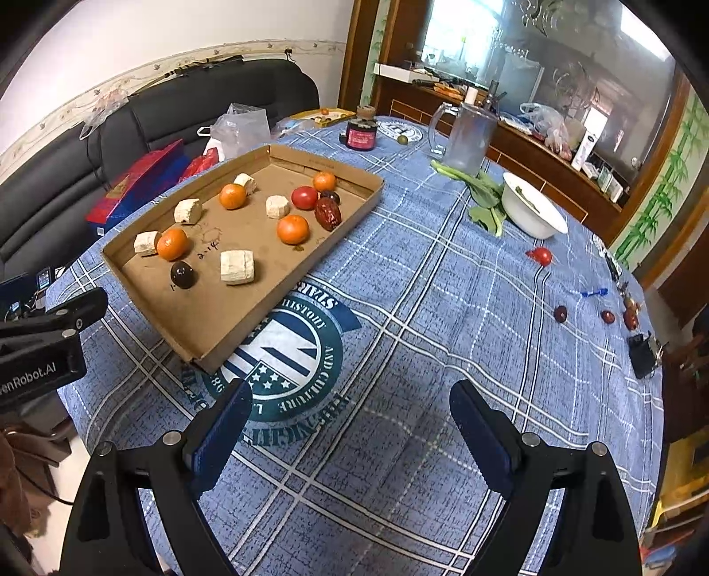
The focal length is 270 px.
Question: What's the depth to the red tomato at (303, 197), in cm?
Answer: around 30.3 centimetres

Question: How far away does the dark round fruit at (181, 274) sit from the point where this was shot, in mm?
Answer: around 217 millimetres

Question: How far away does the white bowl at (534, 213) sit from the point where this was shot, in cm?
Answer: around 33.5 centimetres

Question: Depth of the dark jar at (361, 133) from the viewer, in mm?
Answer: around 431 millimetres

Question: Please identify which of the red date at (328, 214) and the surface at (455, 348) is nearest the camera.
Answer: the surface at (455, 348)

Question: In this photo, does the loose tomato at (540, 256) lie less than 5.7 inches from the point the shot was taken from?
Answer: no

